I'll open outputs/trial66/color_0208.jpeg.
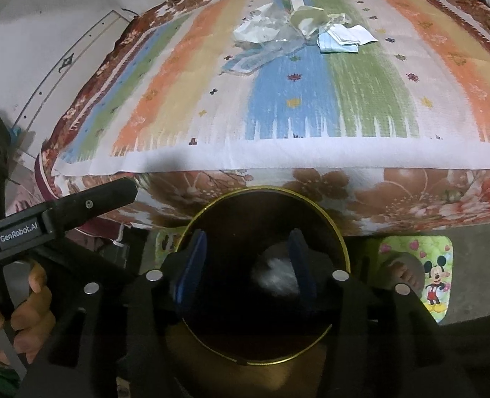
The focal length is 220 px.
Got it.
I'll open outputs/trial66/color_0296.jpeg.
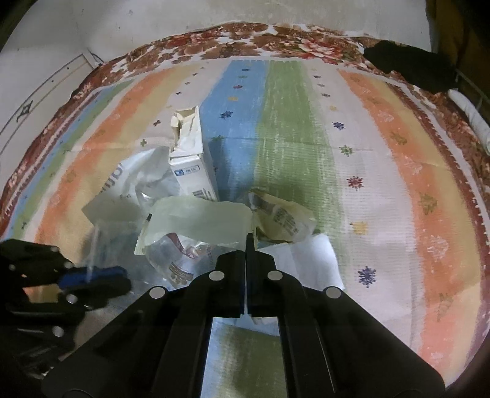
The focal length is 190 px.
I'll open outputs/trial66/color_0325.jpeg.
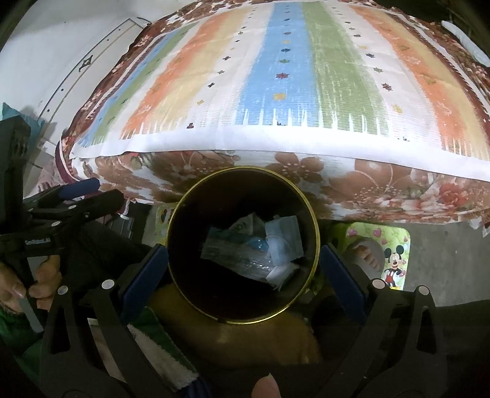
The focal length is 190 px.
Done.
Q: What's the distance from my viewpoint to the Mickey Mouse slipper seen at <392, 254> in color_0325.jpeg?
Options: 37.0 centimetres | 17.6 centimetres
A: 37.0 centimetres
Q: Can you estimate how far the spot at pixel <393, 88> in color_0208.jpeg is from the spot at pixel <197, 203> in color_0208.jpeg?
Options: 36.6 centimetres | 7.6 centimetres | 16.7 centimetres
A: 36.6 centimetres
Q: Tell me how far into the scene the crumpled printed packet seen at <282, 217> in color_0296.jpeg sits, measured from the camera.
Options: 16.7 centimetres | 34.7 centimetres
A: 16.7 centimetres
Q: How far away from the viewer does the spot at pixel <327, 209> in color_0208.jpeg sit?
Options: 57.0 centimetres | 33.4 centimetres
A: 33.4 centimetres
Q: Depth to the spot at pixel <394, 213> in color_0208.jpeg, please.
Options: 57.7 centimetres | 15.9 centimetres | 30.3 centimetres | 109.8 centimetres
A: 30.3 centimetres
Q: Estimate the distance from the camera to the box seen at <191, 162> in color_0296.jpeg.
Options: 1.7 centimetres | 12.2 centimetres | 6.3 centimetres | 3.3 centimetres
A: 12.2 centimetres
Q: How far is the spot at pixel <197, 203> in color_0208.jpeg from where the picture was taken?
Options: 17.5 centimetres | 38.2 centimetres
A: 38.2 centimetres
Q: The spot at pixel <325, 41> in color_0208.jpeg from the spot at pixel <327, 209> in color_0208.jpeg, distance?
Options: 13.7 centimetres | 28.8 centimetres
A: 28.8 centimetres
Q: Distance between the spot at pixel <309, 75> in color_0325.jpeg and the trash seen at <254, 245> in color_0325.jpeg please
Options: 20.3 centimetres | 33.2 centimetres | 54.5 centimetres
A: 33.2 centimetres
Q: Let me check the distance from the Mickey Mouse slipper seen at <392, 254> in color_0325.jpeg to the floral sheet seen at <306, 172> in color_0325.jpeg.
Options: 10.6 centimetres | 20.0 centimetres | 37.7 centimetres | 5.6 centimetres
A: 37.7 centimetres
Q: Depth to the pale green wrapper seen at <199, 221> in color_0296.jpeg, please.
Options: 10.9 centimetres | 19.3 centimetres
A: 10.9 centimetres
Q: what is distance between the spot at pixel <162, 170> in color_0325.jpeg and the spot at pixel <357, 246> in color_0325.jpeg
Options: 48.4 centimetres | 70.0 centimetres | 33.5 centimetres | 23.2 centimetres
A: 48.4 centimetres
